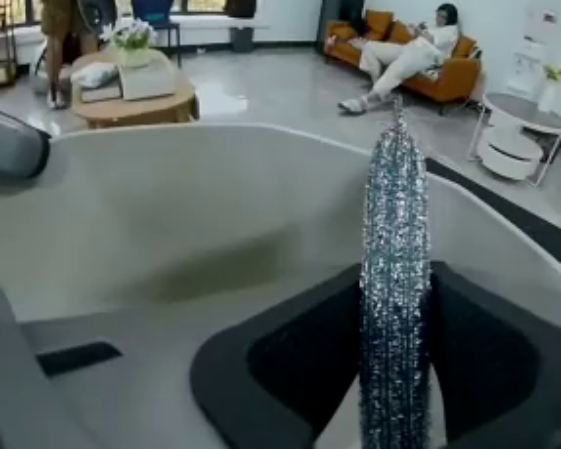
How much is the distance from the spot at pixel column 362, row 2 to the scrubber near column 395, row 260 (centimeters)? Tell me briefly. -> It's about 369.0cm.
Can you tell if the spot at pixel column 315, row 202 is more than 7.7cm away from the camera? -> Yes
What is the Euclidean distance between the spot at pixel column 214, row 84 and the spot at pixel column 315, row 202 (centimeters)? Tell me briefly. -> That's roughly 261.3cm.
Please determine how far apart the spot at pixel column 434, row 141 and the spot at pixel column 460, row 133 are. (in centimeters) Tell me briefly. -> Around 31.0cm.
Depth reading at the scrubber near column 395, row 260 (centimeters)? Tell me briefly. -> Looks like 8.5cm.
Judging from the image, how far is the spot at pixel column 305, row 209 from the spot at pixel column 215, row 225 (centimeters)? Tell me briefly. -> 5.5cm or so.
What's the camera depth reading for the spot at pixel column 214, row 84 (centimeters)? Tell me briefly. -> It's roughly 245.1cm from the lens.
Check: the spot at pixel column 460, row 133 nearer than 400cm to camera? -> Yes
